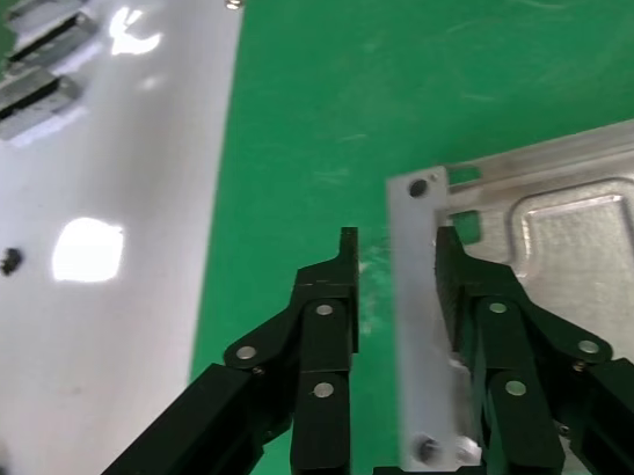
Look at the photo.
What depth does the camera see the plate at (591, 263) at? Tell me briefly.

Roughly 16.8 cm from the viewpoint.

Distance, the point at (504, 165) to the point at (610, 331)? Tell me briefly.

7.4 cm

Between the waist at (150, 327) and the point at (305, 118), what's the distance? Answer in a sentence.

I can't find the waist in this picture.

